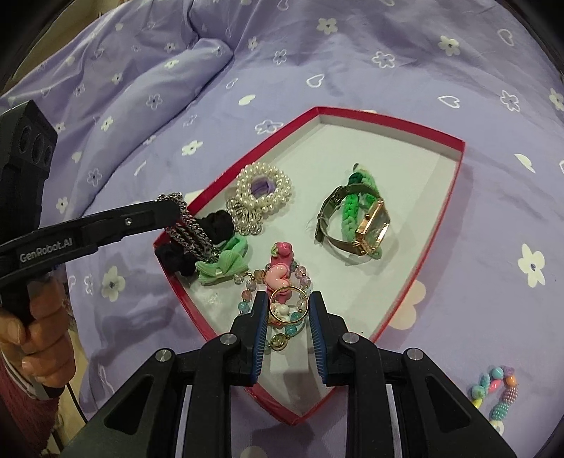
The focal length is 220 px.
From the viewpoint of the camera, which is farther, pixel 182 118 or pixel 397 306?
pixel 182 118

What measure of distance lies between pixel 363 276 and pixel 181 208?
0.140 m

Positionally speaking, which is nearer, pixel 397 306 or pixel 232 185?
pixel 397 306

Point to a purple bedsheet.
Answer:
(353, 53)

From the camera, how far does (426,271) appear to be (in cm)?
13.1

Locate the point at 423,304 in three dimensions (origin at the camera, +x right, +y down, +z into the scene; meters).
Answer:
(0.092, 0.042, 0.120)

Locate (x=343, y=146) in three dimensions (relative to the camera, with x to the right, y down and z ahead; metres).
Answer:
(0.069, -0.113, 0.235)

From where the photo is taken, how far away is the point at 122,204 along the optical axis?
0.999 ft

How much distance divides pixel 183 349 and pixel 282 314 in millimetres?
91

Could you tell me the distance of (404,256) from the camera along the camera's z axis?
143mm

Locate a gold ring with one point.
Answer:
(289, 304)

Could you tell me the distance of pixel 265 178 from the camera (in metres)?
0.216

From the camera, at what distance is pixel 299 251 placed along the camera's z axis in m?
0.174

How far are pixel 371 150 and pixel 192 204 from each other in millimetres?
209

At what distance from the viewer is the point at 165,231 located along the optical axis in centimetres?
20.5

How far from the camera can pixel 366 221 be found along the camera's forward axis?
0.442 ft

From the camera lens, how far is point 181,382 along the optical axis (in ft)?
0.203

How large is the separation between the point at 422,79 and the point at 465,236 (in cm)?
29.3

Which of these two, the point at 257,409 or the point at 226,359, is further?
the point at 257,409
